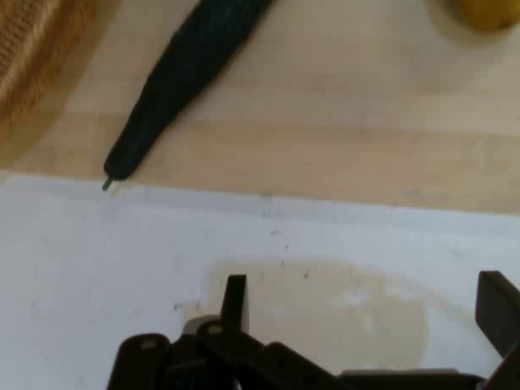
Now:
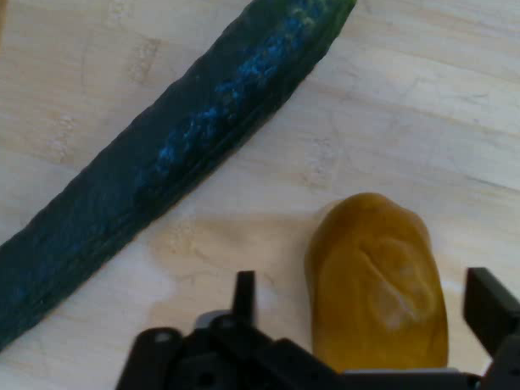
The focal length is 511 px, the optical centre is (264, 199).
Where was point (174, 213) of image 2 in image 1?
out of view
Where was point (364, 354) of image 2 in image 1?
out of view
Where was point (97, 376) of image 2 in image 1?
[297, 69]
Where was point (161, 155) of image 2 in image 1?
out of view
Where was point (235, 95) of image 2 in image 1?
out of view
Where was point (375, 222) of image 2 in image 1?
out of view
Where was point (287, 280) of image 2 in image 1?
out of view
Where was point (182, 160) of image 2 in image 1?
out of view
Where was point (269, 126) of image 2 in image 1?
out of view
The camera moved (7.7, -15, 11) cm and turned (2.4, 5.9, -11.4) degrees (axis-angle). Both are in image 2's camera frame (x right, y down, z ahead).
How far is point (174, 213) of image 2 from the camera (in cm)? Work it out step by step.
Same point in image 1: out of view, so can't triangulate
Estimated depth ≈ 24.0 cm
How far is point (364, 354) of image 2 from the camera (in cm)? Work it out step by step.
Same point in image 1: out of view, so can't triangulate
Estimated depth ≈ 18.0 cm
